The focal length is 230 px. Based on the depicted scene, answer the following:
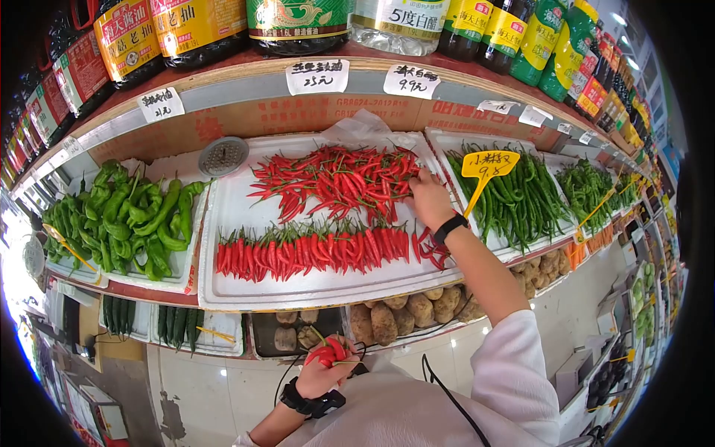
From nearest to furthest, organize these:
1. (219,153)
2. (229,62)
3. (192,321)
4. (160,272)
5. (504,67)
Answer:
1. (229,62)
2. (504,67)
3. (160,272)
4. (219,153)
5. (192,321)

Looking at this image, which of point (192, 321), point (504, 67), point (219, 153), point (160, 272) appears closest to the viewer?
point (504, 67)

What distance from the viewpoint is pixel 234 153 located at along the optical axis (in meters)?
0.534

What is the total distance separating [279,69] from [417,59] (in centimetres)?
14.2

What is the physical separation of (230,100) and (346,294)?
35.4 centimetres

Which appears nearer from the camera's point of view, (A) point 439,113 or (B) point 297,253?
(B) point 297,253

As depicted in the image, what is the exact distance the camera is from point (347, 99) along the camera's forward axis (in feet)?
1.794

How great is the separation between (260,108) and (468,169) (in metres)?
0.511

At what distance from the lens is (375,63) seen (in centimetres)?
18.6

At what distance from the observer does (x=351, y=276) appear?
0.434m

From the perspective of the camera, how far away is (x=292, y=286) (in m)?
0.417

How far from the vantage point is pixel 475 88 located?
0.703 ft

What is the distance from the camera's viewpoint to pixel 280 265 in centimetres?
41.5

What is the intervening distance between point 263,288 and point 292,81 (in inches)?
14.45

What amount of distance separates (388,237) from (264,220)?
0.887ft

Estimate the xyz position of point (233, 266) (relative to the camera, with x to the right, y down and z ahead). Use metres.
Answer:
(-0.218, 0.108, 0.398)

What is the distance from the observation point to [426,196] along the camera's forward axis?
42.5cm

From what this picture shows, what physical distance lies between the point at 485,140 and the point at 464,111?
0.532 ft

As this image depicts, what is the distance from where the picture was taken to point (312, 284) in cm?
42.0

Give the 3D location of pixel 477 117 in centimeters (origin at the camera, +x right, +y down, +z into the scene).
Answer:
(44.1, -31.2, 62.6)

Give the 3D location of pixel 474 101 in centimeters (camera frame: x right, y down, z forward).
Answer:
(16.3, -13.8, 23.1)

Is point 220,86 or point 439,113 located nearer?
point 220,86
